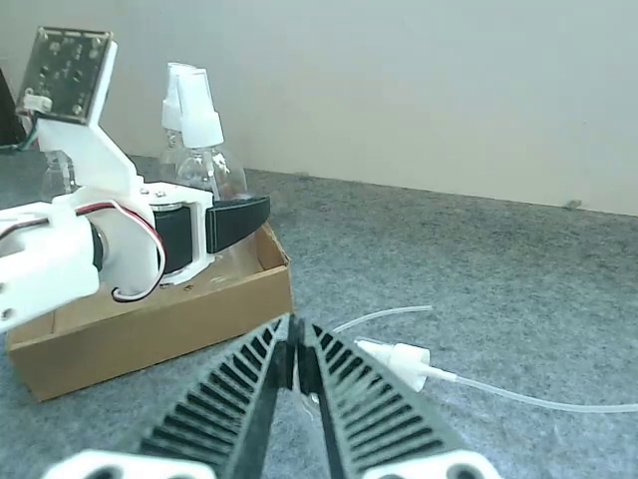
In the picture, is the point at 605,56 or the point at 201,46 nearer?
the point at 605,56

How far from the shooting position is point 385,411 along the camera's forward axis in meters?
0.090

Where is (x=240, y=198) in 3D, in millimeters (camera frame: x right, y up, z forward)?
(-55, 26, 272)

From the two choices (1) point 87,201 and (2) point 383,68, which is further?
(2) point 383,68

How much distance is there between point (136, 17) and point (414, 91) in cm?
32.0

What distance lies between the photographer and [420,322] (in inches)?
11.31

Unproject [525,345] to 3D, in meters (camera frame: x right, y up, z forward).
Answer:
(0.115, -0.062, 0.266)

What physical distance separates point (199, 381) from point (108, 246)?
133 millimetres

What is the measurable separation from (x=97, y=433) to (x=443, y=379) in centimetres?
18.3

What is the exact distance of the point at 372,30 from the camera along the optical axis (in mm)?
401

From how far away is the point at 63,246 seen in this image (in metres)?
0.173

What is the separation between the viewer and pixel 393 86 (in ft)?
1.371

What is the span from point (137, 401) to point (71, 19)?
49.2 cm

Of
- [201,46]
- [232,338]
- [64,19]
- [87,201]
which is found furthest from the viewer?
[64,19]

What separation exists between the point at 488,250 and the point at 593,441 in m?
0.164

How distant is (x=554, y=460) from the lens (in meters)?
0.206

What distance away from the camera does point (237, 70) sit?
0.475 meters

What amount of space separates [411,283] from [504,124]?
178 mm

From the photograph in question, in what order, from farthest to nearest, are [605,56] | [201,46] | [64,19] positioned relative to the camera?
[64,19], [201,46], [605,56]

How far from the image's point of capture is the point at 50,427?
235 mm

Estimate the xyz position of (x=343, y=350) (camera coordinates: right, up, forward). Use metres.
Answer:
(0.003, -0.027, 0.111)

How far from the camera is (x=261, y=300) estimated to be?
27.5cm

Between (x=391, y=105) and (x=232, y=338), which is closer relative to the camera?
(x=232, y=338)
